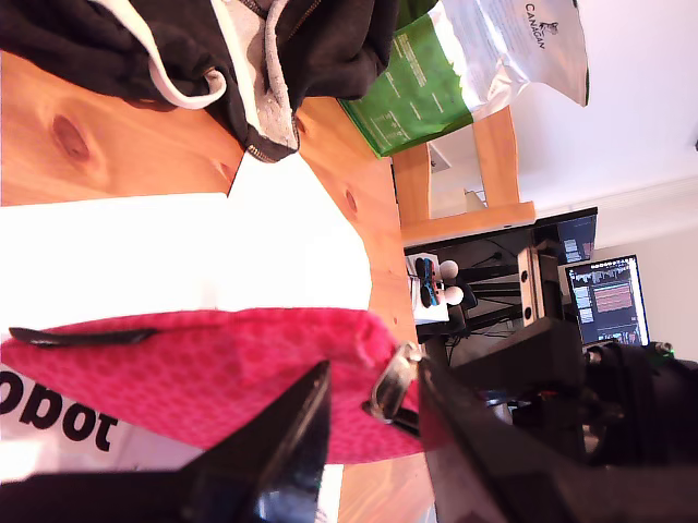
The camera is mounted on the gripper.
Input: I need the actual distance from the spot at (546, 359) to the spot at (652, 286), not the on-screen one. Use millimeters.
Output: 2625 mm
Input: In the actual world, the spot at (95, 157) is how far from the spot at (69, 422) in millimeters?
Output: 127 mm
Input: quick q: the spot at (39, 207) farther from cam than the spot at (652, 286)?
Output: No
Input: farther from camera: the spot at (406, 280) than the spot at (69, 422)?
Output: Yes
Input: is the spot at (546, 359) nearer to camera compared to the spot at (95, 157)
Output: Yes
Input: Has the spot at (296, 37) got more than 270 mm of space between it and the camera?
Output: Yes
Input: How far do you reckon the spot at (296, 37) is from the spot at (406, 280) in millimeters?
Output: 348 mm
